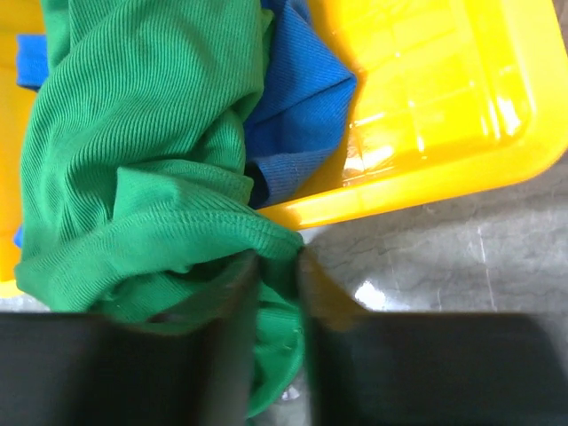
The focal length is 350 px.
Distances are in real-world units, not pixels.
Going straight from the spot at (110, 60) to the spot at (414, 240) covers 162 mm.
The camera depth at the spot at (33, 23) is 306 mm.
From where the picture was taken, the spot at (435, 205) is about 168 mm away.
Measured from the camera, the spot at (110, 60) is 149 mm away.
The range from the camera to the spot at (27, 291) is 169 mm.
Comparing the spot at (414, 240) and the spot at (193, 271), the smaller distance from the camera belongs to the spot at (193, 271).
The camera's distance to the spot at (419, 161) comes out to 166 mm.
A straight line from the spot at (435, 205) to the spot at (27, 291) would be 203 mm long.
